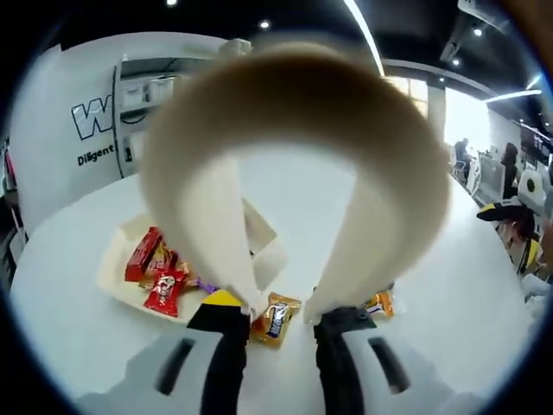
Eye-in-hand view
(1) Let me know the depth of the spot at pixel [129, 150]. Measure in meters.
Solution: 1.322m
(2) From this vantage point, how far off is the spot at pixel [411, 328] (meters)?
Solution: 0.099m
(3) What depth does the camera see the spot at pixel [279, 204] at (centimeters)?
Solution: 30.2cm
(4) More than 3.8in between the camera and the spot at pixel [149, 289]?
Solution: Yes
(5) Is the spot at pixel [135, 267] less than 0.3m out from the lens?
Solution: Yes
